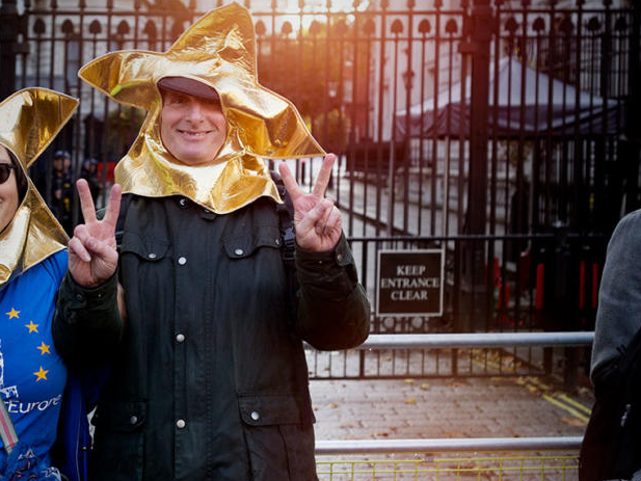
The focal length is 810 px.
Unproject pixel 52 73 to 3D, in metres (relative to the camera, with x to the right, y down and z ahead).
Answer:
(-2.13, -1.33, 6.27)

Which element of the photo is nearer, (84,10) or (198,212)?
(198,212)

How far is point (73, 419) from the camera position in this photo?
227 centimetres

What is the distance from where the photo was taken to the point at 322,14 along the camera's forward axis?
731cm

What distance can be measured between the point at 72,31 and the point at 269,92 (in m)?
5.23

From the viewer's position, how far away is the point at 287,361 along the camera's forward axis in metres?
2.29

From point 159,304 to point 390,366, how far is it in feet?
22.5

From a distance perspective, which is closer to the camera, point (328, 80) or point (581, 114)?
point (328, 80)

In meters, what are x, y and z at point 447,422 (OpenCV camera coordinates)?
(1.06, 1.54, 6.91)

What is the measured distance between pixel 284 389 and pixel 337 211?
545 mm

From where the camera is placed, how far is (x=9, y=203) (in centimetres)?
232

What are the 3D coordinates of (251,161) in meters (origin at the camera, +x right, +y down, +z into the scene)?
(-0.21, -0.25, 2.51)

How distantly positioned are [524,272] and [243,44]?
7.07 m

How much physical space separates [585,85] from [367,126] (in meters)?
9.38

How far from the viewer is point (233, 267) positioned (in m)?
2.28

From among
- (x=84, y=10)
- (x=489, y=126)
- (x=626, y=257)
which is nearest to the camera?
(x=626, y=257)

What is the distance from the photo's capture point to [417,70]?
27.8 m

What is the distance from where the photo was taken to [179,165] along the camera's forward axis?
2394 mm

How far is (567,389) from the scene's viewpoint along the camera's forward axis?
7.95m

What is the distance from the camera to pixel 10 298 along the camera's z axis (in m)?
2.24

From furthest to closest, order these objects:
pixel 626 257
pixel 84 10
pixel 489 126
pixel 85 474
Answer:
pixel 489 126
pixel 84 10
pixel 626 257
pixel 85 474

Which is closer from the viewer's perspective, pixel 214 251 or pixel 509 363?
pixel 214 251

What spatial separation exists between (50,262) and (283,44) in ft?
18.9
